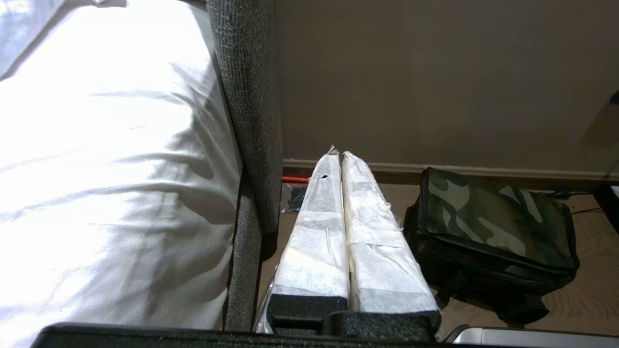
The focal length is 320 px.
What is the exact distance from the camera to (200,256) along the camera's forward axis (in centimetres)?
31.7

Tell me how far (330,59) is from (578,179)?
82.2cm

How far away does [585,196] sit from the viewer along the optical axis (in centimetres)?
93.1

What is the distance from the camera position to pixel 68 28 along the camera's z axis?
32.9 centimetres

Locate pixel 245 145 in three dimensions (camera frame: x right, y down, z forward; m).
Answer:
(-0.094, -0.049, 0.471)

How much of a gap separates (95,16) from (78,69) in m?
0.090

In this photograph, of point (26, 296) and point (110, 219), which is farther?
point (110, 219)

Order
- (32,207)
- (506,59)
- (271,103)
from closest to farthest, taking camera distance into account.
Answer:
(32,207) → (271,103) → (506,59)

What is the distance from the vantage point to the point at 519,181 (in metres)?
0.923

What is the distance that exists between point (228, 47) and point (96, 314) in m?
0.275

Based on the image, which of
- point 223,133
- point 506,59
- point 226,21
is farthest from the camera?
point 506,59

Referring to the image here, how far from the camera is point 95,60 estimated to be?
0.307 metres

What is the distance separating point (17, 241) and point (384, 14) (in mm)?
619

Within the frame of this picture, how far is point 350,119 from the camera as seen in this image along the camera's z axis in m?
0.786

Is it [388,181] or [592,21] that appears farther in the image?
[388,181]

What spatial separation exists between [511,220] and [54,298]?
0.773 m

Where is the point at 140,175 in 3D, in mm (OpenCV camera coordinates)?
(-136, -3, 254)

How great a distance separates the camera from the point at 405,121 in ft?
2.569

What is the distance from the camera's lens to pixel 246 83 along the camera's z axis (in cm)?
38.0

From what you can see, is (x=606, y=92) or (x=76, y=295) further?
(x=606, y=92)

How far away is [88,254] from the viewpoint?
204mm

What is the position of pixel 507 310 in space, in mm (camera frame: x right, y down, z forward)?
(458, 303, 710)

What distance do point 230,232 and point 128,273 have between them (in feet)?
0.750
